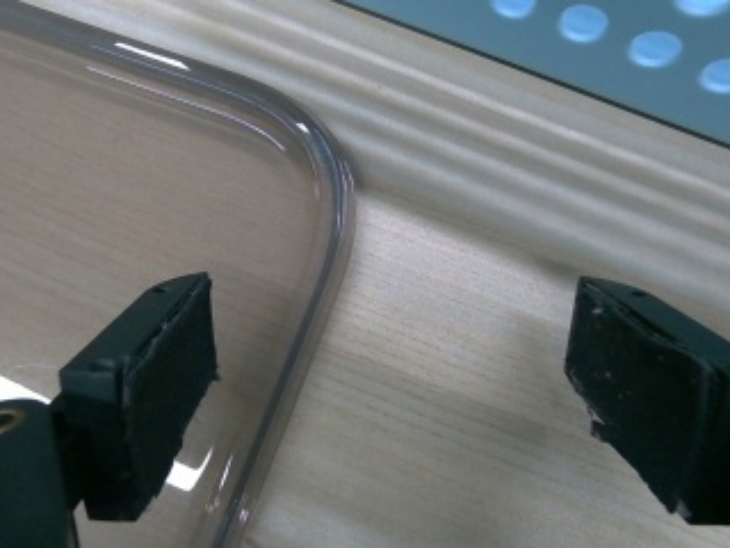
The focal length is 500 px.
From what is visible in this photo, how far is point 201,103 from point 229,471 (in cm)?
8.8

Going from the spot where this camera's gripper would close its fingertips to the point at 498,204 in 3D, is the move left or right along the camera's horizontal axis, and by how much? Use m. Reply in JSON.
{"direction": "right", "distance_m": 0.027}

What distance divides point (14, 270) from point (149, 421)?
0.074 m

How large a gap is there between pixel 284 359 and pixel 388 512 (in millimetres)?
40

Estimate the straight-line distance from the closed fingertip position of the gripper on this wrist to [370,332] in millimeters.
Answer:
8

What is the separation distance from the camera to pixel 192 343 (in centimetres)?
8.1

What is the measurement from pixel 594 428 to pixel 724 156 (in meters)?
0.073

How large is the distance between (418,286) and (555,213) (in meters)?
0.037

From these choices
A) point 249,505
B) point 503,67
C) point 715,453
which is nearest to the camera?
point 715,453

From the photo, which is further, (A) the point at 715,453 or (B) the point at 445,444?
(B) the point at 445,444

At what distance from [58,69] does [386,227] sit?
95 mm

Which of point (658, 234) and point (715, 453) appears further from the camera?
point (658, 234)

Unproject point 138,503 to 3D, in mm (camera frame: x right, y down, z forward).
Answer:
(-30, 31, 65)

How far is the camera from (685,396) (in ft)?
0.219

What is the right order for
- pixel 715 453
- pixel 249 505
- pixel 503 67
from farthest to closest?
pixel 503 67 > pixel 249 505 > pixel 715 453

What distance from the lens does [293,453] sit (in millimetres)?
107

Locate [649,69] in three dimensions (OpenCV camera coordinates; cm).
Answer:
(6.0, -4.3, 10.7)

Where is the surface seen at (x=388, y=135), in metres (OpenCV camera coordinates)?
(0.006, -0.034, 0.122)

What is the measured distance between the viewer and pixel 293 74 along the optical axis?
0.125 m

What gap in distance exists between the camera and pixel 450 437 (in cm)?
10.8

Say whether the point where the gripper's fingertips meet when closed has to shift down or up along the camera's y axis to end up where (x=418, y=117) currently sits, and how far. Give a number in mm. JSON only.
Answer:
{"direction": "up", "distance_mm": 45}

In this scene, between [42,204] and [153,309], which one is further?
[42,204]

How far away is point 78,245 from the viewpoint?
0.381 feet

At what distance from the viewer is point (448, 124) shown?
12.3 centimetres

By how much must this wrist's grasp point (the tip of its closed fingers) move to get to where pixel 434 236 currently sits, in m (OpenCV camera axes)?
(0.011, -0.015, 0.005)

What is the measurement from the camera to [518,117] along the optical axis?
0.123 m

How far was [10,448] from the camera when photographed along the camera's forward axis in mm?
55
